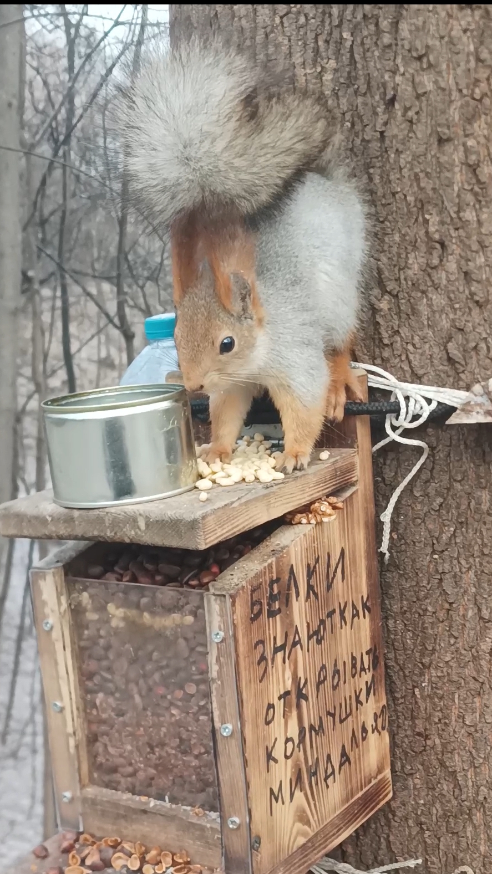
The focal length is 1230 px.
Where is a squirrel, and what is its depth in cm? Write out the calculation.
Position in the image: (251, 237)
Edges: (195, 41), (307, 460)
Apparent span = sqrt((307 - 195)^2 + (460 - 41)^2) = 434 px
Actual span ≈ 26.4 cm
Distance from the camera = focal length * actual span / apparent span = 1230 * 26.4 / 434 = 74.8 cm
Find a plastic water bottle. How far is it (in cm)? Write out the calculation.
Position in the image: (155, 354)
Edges: (143, 384), (172, 313)
Apparent span = sqrt((172 - 143)^2 + (384 - 313)^2) = 77 px
Actual span ≈ 5.9 cm
Distance from the camera = focal length * actual span / apparent span = 1230 * 5.9 / 77 = 94.2 cm
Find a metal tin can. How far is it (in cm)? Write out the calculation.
Position in the image: (120, 446)
Edges: (48, 453), (192, 437)
Apparent span = sqrt((192 - 48)^2 + (453 - 437)^2) = 145 px
Actual span ≈ 8.1 cm
Distance from the camera = focal length * actual span / apparent span = 1230 * 8.1 / 145 = 68.7 cm
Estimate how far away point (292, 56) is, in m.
0.829
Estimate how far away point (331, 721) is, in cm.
76.9
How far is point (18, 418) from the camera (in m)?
1.258
